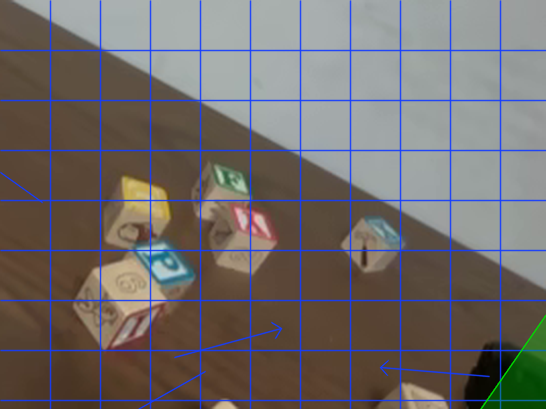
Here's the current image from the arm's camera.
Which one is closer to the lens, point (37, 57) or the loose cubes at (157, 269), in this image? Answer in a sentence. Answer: In the comparison between point (37, 57) and the loose cubes at (157, 269), the closer to the camera is the loose cubes at (157, 269).
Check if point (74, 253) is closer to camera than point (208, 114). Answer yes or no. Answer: Yes
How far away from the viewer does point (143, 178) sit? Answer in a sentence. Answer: The depth of point (143, 178) is 18.3 inches.
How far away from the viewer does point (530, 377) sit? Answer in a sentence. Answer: The depth of point (530, 377) is 3.6 inches.
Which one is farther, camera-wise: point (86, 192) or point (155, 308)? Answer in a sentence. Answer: When point (86, 192) and point (155, 308) are compared by camera distance, the farther is point (86, 192).
